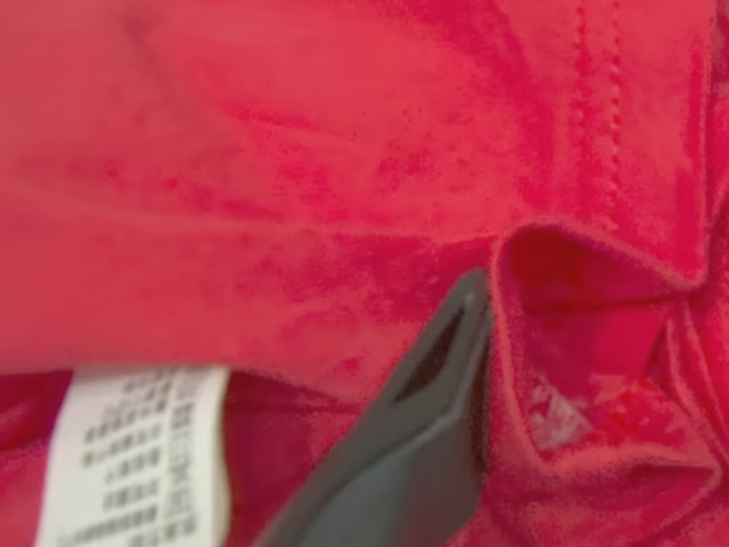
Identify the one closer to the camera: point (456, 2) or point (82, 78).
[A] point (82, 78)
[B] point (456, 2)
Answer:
B
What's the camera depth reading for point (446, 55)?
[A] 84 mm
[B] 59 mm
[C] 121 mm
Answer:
C
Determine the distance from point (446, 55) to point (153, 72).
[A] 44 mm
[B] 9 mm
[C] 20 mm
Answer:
A
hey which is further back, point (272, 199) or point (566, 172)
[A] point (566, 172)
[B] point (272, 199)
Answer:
B
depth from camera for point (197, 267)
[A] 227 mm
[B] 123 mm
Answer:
B
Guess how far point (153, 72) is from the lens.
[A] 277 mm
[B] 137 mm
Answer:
B
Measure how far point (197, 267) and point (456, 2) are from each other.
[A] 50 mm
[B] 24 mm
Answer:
A
